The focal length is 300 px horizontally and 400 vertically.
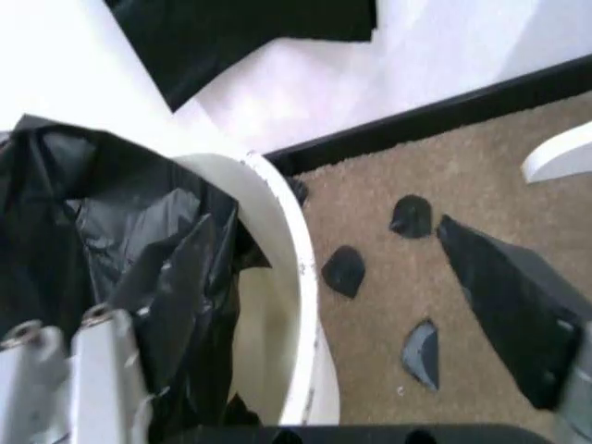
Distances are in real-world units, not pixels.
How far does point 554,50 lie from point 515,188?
6.28 inches

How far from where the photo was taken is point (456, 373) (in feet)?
1.232

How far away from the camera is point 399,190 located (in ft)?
1.654

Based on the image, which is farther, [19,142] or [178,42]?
[178,42]

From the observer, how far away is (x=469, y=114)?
49.8cm

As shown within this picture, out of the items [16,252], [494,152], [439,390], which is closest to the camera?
[16,252]

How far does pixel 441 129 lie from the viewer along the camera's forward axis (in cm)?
51.8

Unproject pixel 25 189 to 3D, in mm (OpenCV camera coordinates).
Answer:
(-210, -21, 235)

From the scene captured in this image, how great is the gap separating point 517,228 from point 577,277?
3.07 inches

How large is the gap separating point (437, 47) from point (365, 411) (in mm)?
394

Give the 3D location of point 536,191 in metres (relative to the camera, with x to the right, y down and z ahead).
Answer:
(0.360, -0.036, 0.436)

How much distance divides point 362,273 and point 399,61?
244 millimetres

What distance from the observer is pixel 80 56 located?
429 mm

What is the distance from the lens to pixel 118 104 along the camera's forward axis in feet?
1.585

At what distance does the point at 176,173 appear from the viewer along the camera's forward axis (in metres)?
0.277

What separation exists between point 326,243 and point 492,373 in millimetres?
261

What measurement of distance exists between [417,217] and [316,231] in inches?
6.46

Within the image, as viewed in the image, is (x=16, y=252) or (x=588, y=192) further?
(x=588, y=192)

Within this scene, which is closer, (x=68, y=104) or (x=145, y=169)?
(x=145, y=169)

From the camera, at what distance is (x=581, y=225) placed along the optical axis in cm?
40.0

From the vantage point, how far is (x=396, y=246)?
46.7cm

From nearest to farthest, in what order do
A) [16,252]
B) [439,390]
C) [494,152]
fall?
[16,252] < [439,390] < [494,152]

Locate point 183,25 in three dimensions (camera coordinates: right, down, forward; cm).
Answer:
(-13.3, -18.3, 36.7)
